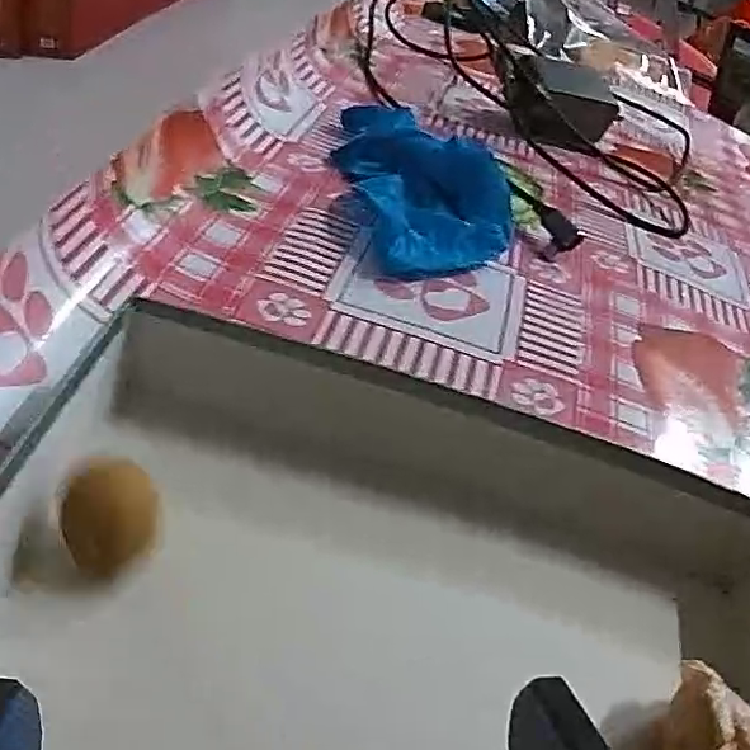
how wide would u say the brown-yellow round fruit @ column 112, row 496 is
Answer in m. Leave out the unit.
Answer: 0.024
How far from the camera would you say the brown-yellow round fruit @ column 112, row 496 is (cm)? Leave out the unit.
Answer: 17.9
